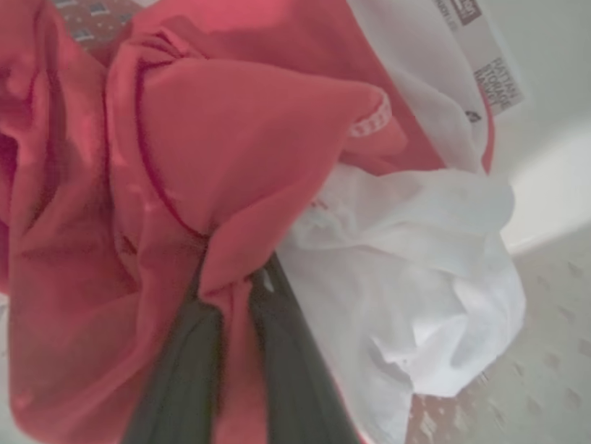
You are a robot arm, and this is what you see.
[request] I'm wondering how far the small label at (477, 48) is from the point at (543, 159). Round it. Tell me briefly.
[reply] Estimated: 2in.
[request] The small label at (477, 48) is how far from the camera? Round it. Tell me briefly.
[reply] 6in from the camera.
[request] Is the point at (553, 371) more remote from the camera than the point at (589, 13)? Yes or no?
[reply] yes
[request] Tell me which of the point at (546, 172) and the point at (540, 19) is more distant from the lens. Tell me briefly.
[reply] The point at (546, 172), I'd say.
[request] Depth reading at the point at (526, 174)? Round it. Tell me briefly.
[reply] 7in or so.
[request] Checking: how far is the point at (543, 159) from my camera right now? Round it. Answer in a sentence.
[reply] The camera is 7in from the point at (543, 159).
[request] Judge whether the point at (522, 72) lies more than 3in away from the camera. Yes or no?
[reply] yes
